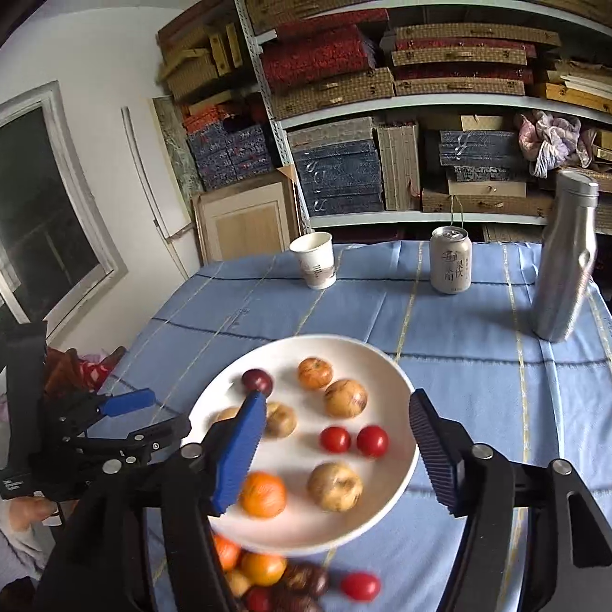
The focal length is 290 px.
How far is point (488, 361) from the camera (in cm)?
31.4
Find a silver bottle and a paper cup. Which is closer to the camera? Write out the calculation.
Silver bottle: at (566, 257), depth ≈ 24.4 cm
Paper cup: at (315, 259), depth ≈ 46.9 cm
Comparison: 24.4 < 46.9
Closer to the camera: silver bottle
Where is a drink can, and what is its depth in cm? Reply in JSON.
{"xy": [449, 259], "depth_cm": 38.1}
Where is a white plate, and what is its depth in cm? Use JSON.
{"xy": [383, 499], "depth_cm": 20.1}
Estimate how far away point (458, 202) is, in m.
1.088
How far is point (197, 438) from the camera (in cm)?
28.4
